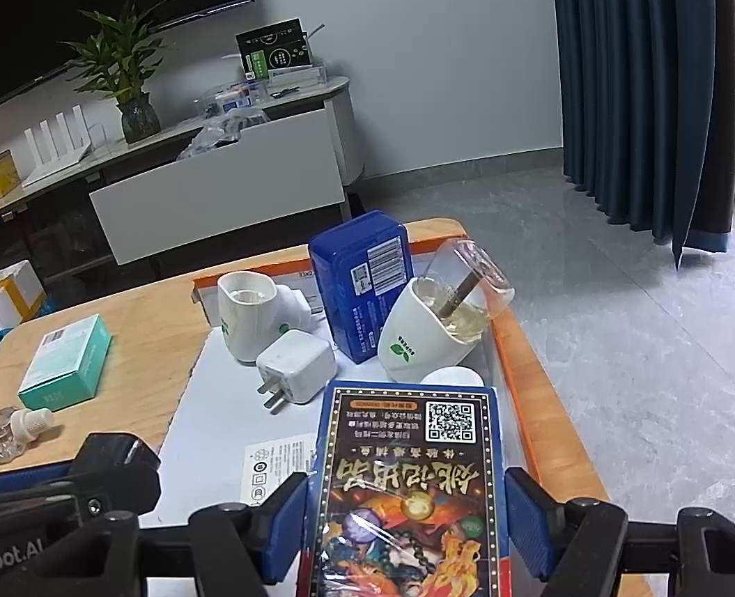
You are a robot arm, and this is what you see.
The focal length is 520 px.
the surface at (145, 357) vs the blue card box seen at (412, 503) depth delta (feet) = 1.0
farther item, the surface at (244, 32) vs the surface at (221, 174) = surface at (244, 32)
z offset the surface at (482, 239) from the surface at (136, 373) (feet) = 3.1
depth of the surface at (531, 70) (feet) = 5.0
range the surface at (145, 357) to the blue card box seen at (412, 503) (feet) = 1.2
distance camera to the surface at (81, 286) (feet) = 5.0
direct distance the surface at (531, 70)–the surface at (136, 373) (feet) = 5.1
